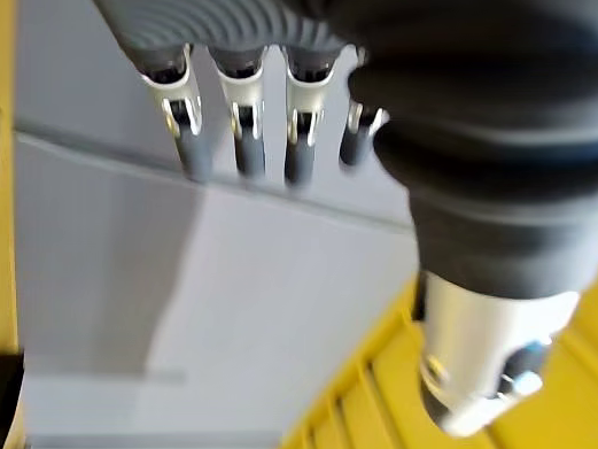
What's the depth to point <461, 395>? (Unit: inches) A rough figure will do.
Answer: 5
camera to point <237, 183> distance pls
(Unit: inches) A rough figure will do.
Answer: 31
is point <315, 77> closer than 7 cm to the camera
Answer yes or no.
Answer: no
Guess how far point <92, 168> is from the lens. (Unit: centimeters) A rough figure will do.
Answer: 68
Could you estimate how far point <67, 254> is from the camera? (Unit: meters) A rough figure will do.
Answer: 0.77
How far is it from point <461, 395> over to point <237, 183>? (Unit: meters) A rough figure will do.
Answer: 0.72
